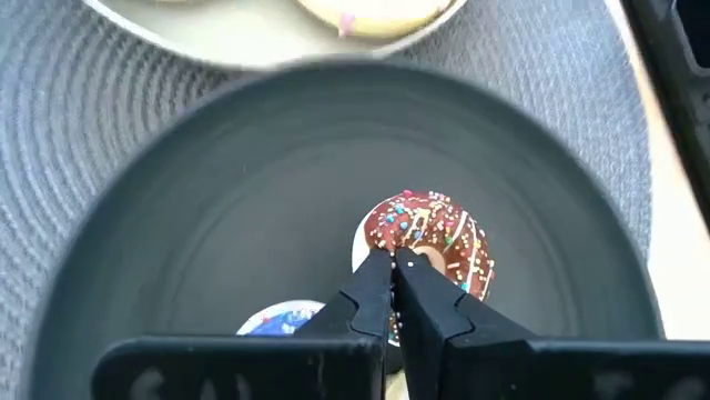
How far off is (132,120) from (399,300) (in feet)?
0.402

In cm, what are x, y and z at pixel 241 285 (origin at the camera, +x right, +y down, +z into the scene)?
(-4.1, 2.8, 12.5)

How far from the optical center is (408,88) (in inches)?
5.16

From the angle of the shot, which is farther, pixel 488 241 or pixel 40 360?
pixel 488 241

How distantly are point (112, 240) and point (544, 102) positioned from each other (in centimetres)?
18.2

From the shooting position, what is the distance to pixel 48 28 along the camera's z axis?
5.50 inches

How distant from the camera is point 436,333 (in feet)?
0.207

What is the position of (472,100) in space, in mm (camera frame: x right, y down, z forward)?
(42, -38, 131)

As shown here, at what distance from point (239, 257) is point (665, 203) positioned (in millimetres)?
190

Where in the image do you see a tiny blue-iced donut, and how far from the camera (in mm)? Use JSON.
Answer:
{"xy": [275, 320], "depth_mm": 109}

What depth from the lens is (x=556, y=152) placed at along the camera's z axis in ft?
0.428

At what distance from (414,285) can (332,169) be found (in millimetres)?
70

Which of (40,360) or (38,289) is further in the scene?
(38,289)

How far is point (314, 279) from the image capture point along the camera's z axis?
0.427 feet

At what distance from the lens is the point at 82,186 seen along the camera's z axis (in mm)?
130

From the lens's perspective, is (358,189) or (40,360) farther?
(358,189)

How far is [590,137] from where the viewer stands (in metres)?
0.166

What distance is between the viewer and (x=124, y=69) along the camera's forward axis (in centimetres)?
14.1
